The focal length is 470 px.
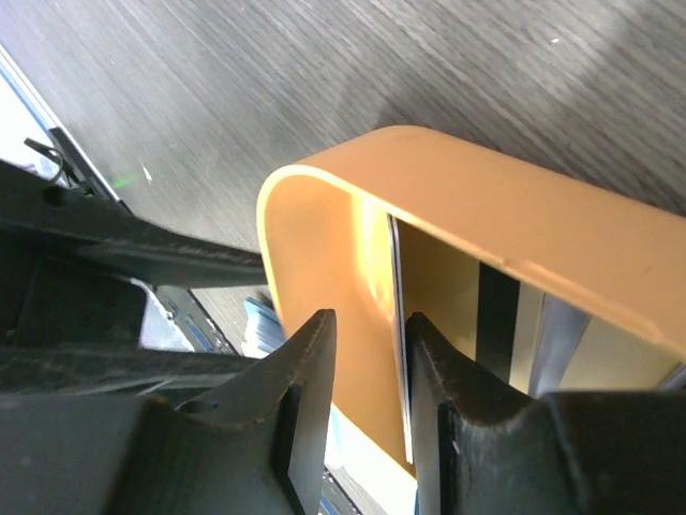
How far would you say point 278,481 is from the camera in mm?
65

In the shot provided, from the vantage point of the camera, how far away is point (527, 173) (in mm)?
100

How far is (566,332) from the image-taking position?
0.375 ft

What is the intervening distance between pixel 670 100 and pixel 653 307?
45 mm

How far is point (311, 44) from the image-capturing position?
6.02 inches

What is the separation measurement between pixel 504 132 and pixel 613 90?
2.8cm

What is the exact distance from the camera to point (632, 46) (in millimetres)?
84

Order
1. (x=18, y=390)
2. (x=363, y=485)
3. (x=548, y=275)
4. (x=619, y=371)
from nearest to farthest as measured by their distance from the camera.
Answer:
(x=548, y=275)
(x=619, y=371)
(x=18, y=390)
(x=363, y=485)

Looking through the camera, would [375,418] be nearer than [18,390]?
No

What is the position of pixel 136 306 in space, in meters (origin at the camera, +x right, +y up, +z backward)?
(-0.089, -0.021, -0.206)

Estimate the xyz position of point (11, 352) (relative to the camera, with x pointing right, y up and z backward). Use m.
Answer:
(-0.096, -0.028, -0.141)

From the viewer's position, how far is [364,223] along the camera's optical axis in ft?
0.54

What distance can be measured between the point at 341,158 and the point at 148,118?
234 mm

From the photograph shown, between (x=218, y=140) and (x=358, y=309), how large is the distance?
12.1 cm

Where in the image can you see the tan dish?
(614,268)

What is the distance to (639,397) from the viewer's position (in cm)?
3.2

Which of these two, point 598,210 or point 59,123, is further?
point 59,123

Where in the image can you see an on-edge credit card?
(398, 296)

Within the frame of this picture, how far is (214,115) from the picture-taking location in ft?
0.75
